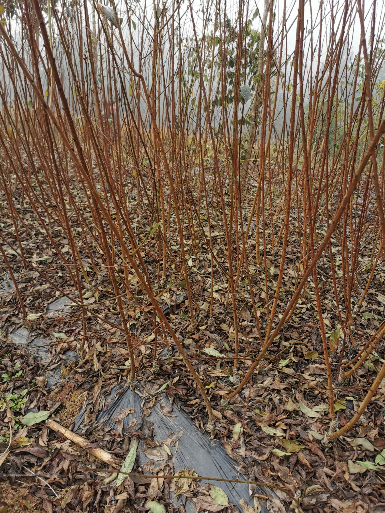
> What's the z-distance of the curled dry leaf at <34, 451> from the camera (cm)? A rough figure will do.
102
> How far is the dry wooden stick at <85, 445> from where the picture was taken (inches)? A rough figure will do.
41
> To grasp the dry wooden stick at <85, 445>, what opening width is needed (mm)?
26
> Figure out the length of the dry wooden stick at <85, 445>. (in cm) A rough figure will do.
25
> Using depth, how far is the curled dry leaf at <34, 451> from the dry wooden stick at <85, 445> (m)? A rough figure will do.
0.15
